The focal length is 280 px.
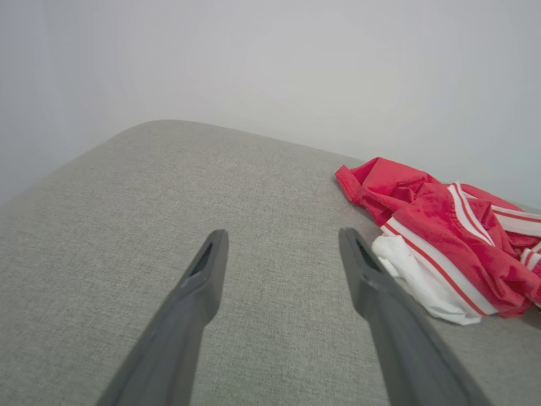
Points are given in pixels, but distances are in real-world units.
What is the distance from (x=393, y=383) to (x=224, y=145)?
401 mm

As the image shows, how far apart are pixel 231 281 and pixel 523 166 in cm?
74.1

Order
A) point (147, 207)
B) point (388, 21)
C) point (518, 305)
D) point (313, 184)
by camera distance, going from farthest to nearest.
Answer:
point (388, 21), point (313, 184), point (147, 207), point (518, 305)

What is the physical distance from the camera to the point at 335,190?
35.4 centimetres

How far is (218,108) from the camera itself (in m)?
0.632

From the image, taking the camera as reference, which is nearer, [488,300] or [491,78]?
[488,300]

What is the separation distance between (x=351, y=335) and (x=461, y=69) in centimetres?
56.7

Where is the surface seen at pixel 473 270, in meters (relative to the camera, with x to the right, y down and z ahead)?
(0.153, 0.051, 0.201)

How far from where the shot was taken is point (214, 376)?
0.187 m

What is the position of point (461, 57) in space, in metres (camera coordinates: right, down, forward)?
(0.367, -0.280, 0.502)

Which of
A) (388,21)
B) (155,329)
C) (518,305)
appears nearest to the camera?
(155,329)

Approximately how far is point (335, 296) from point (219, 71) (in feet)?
1.731

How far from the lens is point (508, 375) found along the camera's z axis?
7.92 inches

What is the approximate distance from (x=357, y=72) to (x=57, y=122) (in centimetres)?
77.1

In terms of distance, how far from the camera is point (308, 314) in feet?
0.720

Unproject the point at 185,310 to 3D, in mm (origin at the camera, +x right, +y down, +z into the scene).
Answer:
(-21, 27, 71)

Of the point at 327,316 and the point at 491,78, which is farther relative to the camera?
the point at 491,78

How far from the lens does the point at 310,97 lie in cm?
58.6

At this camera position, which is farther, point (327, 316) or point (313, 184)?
point (313, 184)

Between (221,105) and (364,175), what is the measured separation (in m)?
0.404

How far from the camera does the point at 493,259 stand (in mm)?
200

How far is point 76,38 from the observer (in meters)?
0.600

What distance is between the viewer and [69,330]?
194mm
